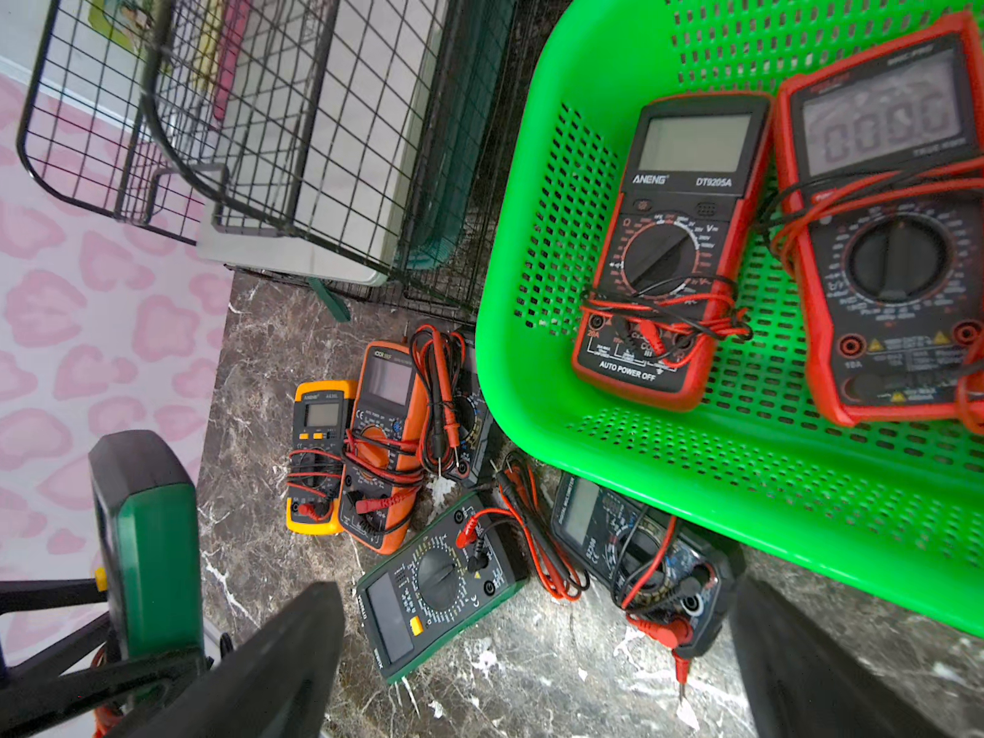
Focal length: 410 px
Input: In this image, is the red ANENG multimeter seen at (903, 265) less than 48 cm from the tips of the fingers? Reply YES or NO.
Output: YES.
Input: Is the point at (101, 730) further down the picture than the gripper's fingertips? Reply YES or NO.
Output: YES.
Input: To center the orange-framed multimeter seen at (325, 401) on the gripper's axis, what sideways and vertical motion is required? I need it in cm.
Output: Shift 21.7 cm left and 12.8 cm down.
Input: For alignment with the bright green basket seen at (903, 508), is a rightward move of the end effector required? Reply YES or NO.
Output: YES.
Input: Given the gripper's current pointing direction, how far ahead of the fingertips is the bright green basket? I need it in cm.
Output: About 8.1 cm along the axis.
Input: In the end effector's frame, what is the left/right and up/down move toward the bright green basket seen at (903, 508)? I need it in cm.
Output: You'd move 16.7 cm right and 4.9 cm down.
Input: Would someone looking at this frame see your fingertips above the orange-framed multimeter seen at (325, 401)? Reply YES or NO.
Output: NO.
